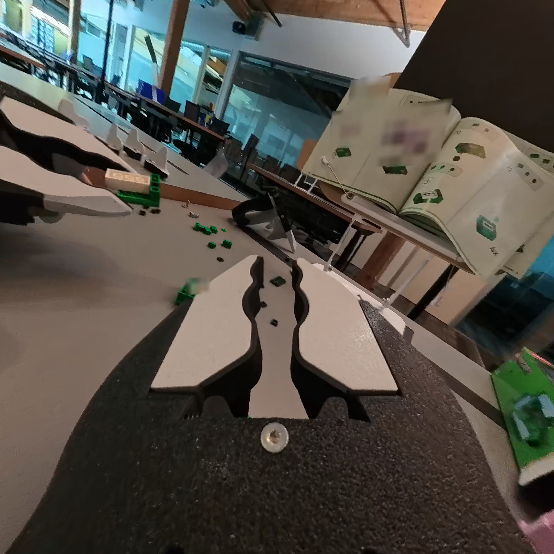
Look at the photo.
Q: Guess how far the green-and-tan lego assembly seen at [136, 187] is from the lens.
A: ~20 centimetres
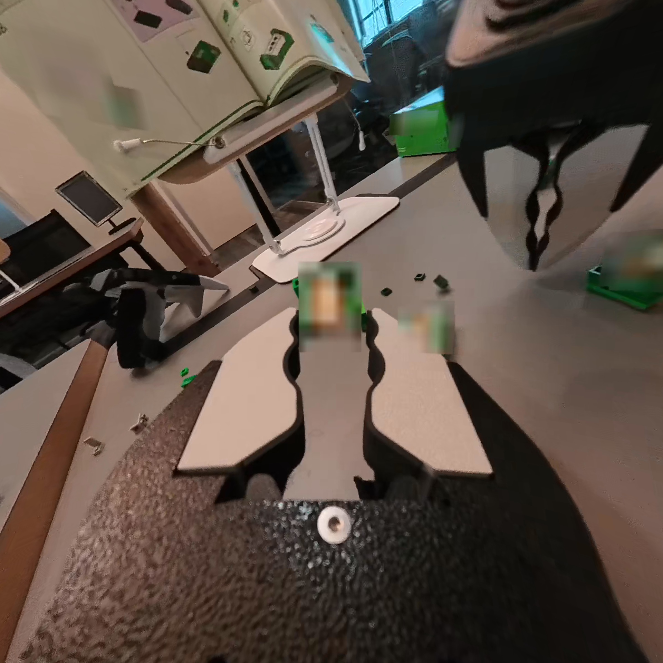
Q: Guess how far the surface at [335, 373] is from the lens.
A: ~22 centimetres
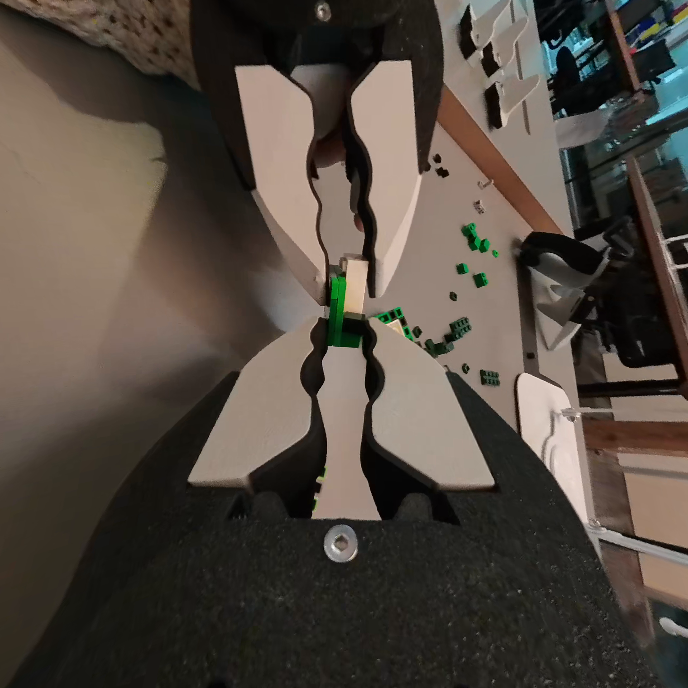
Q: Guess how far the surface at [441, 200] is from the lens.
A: ~33 centimetres
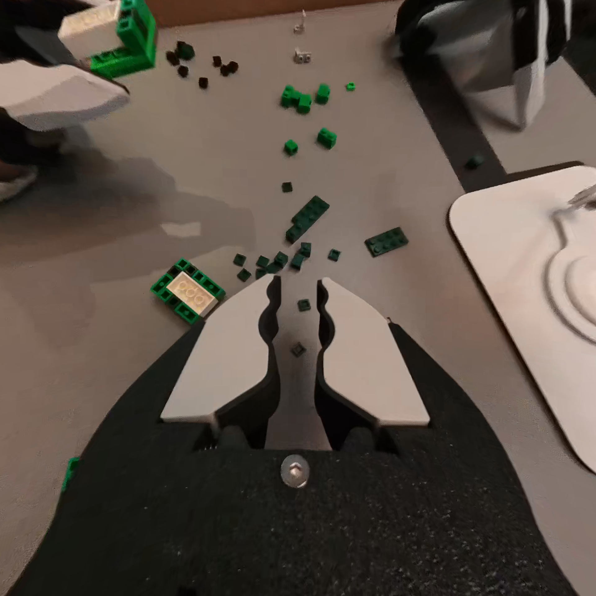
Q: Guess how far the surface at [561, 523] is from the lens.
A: ~15 centimetres
